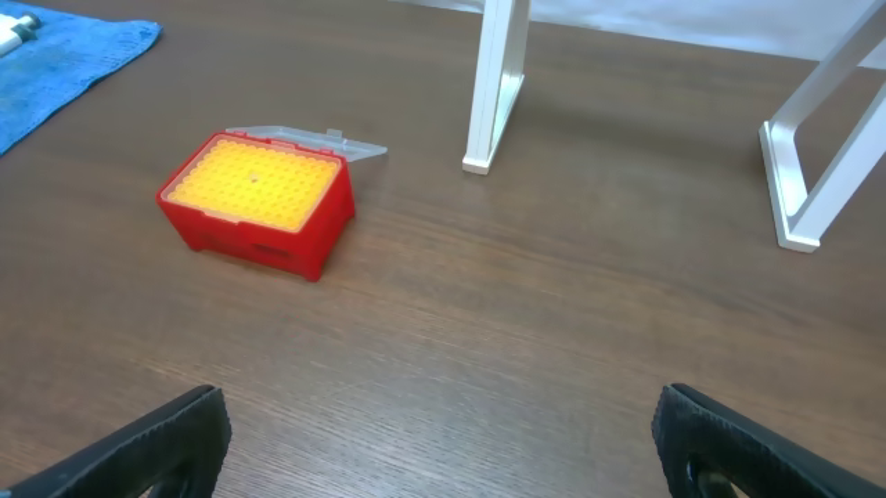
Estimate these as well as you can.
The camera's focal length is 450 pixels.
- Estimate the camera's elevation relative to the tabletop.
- ~297 millimeters
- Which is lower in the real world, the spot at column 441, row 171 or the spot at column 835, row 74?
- the spot at column 441, row 171
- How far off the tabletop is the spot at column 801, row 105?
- ~49 millimeters
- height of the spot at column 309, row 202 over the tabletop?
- ~58 millimeters
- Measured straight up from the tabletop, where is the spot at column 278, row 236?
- ~52 millimeters
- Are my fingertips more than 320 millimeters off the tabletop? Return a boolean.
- false
